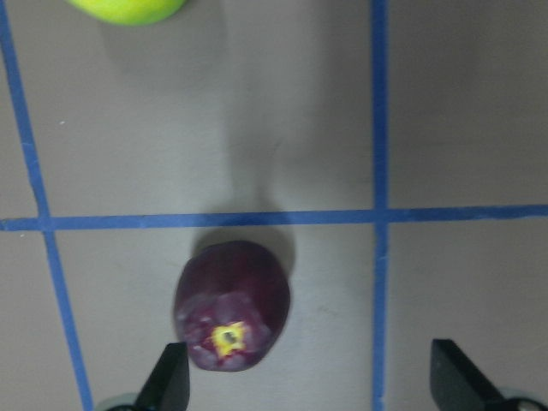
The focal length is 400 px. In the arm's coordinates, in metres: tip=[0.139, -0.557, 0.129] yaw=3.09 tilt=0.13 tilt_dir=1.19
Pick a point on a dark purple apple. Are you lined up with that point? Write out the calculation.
Dark purple apple: at (231, 308)
Going straight down, the gripper lands at: (301, 247)
Error right in the image ≈ -0.041 m
Error up in the image ≈ -0.014 m
Image right, in the arm's axes = (cos(yaw), sin(yaw)) = (cos(3.09), sin(3.09)) = (-0.999, 0.052)
Image up, in the arm's axes = (-sin(yaw), cos(yaw)) = (-0.052, -0.999)
Move = error right · image right + error up · image up = -0.041 · (-0.999, 0.052) + (-0.014) · (-0.052, -0.999) = (0.042, 0.012) m
Goal = tip + move = (0.139, -0.557) + (0.042, 0.012) = (0.181, -0.545) m
Length of the move = √(0.042² + 0.012²) = 0.044 m
Lined up (within 0.02 m)? 0.044 ≥ 0.02, so no
